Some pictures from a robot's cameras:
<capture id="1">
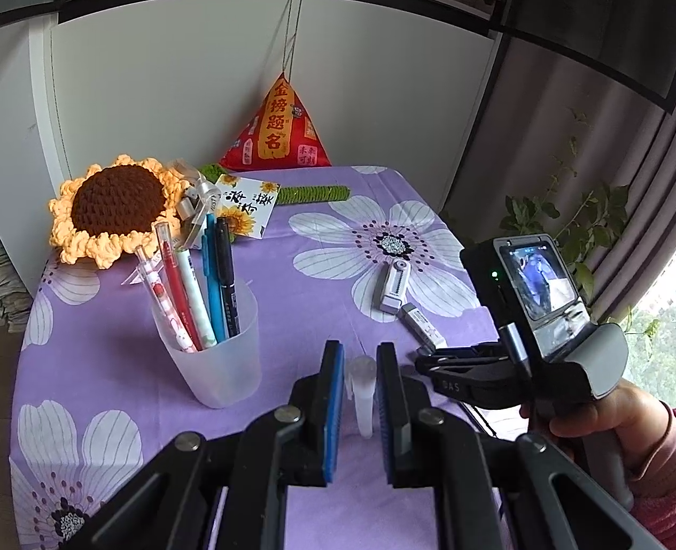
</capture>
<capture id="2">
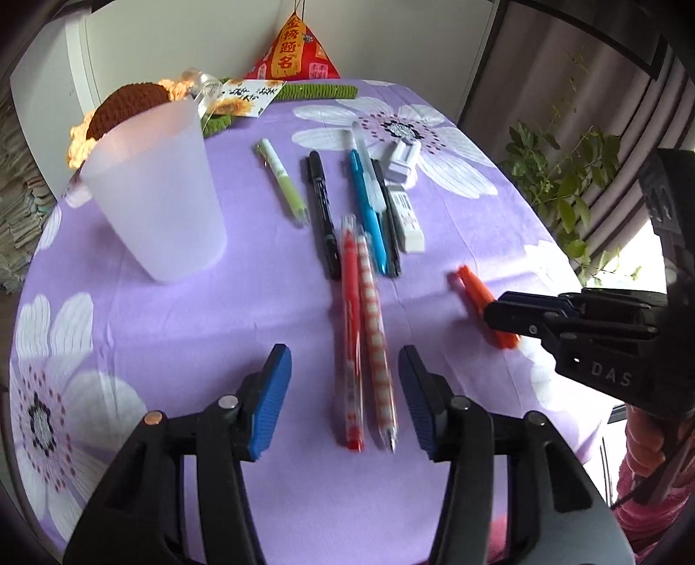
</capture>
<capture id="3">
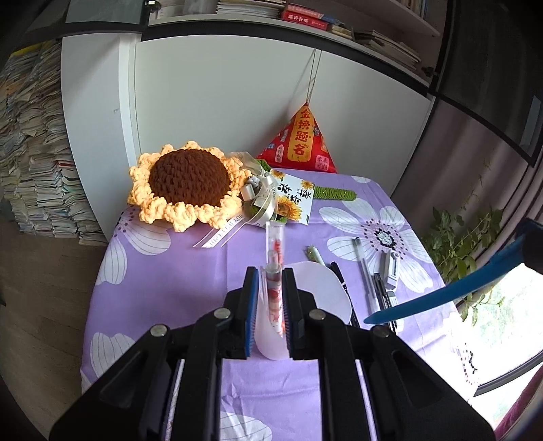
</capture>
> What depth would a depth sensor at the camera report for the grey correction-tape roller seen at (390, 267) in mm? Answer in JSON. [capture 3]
{"result_mm": 294}
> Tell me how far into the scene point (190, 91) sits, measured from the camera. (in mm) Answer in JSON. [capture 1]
{"result_mm": 541}
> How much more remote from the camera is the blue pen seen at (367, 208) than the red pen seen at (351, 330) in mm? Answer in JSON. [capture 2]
{"result_mm": 46}
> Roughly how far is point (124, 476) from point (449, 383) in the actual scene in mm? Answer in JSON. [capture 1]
{"result_mm": 262}
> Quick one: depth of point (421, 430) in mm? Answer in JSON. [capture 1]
{"result_mm": 75}
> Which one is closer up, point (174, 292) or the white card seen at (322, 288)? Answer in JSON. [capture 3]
{"result": "white card seen at (322, 288)"}
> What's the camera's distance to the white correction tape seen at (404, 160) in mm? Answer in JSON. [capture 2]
{"result_mm": 229}
